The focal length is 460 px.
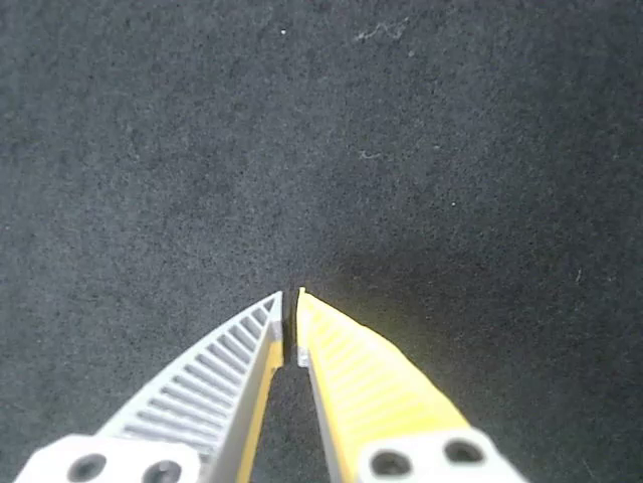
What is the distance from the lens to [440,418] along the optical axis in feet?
0.27

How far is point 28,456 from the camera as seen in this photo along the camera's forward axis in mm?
165

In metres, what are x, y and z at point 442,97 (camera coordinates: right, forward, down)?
(0.040, 0.140, -0.042)

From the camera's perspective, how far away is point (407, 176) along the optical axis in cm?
14.4

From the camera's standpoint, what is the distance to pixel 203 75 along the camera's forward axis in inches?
5.61

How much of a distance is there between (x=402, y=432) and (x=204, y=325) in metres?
0.09

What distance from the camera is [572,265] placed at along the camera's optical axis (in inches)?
5.74

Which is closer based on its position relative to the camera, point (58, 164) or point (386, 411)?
point (386, 411)

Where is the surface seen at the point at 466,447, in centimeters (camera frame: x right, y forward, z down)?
(2.5, 7.3, 3.4)

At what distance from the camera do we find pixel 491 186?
143 mm

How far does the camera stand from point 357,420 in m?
0.08

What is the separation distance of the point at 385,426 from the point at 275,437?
89 millimetres

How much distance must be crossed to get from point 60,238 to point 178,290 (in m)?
0.04

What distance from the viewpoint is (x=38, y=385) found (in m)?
0.16

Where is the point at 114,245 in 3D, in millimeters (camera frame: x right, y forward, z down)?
(-65, 152, 3)

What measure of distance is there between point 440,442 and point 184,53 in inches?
5.01

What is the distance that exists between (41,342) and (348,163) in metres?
0.12

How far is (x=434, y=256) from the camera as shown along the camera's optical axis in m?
0.15

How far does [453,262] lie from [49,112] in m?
0.14
